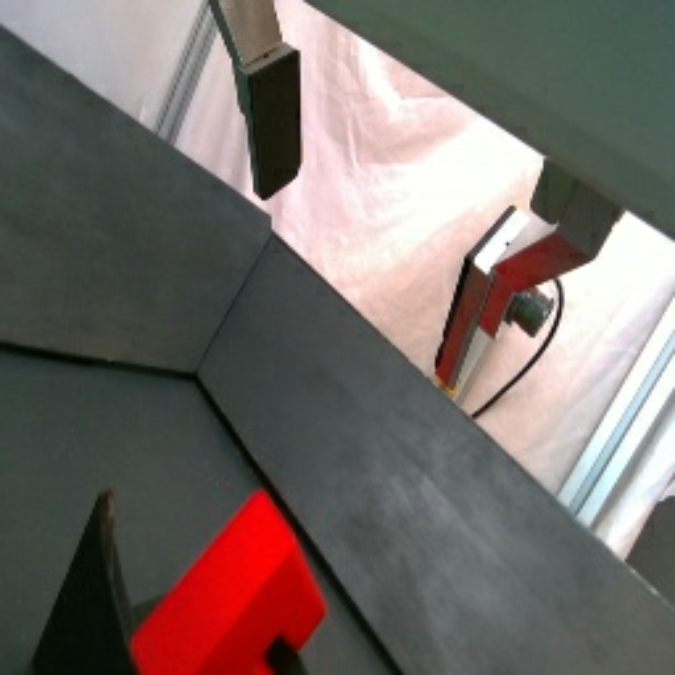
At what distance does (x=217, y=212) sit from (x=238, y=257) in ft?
0.17

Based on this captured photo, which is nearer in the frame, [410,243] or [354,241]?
[410,243]

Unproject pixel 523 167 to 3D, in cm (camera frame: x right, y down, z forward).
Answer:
(26.2, -17.5, 55.4)

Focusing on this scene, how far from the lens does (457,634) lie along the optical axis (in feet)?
1.11

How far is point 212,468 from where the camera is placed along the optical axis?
1.273 ft

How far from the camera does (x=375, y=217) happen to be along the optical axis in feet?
2.20

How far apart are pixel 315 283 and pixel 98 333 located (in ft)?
0.90

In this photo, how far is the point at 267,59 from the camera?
0.14 meters

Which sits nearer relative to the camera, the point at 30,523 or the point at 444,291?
the point at 30,523

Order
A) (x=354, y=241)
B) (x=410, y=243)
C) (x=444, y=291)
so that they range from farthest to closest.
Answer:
(x=354, y=241), (x=410, y=243), (x=444, y=291)

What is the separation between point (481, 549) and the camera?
14.80 inches

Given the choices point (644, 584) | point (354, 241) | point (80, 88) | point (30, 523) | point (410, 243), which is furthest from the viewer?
point (354, 241)

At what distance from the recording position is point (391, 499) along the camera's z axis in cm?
40.1

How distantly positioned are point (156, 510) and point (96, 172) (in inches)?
10.24

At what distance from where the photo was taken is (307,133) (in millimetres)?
775

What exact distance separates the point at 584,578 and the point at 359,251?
441mm

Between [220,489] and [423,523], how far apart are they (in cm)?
19.0

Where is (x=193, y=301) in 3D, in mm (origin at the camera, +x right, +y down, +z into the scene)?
(-162, -34, 491)

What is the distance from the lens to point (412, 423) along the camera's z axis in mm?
449

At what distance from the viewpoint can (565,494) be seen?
0.45 meters

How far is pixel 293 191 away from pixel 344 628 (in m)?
0.58

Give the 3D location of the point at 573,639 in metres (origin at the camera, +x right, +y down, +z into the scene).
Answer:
(0.201, 0.186, 0.338)

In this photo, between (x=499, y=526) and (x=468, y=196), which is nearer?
(x=499, y=526)
